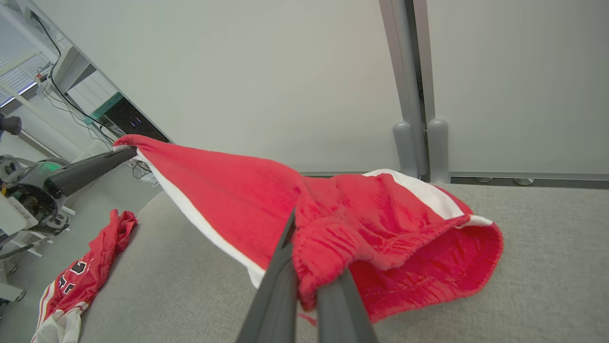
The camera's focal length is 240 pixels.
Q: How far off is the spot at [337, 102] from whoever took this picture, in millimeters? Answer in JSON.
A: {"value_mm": 540}
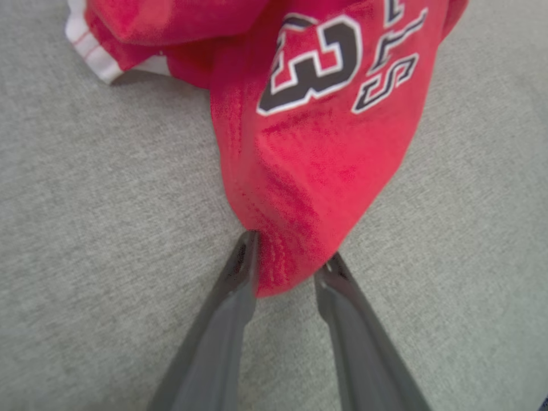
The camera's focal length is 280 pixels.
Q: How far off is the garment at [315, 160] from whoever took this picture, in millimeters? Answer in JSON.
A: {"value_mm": 78}
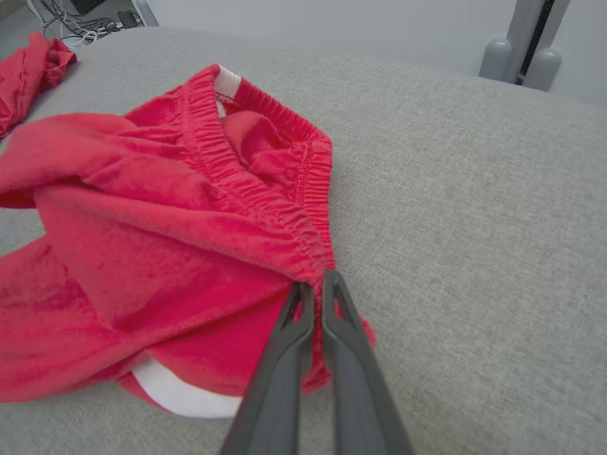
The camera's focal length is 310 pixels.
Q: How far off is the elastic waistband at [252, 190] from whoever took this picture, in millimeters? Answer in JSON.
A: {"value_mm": 133}
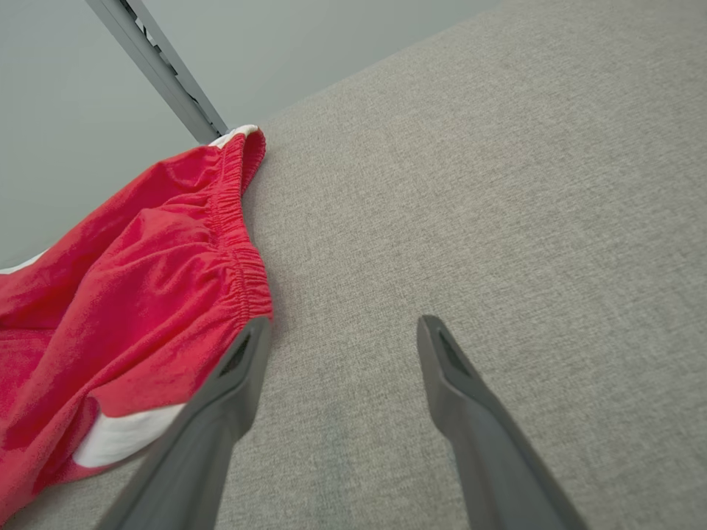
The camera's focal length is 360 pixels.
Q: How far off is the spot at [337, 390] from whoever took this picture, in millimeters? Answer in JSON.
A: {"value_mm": 140}
